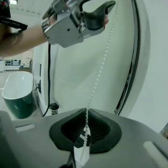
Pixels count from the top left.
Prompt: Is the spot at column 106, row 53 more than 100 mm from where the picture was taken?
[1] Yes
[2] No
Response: [1]

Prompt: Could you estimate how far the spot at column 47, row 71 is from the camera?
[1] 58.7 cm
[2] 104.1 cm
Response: [1]

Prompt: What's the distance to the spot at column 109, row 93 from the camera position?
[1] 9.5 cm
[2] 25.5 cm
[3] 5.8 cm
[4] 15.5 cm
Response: [2]

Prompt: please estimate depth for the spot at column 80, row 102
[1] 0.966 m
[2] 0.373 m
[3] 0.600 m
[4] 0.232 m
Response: [2]

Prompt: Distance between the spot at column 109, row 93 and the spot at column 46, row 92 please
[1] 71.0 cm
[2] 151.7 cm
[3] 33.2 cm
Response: [1]

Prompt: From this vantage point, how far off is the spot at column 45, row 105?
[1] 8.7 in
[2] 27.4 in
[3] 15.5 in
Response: [2]

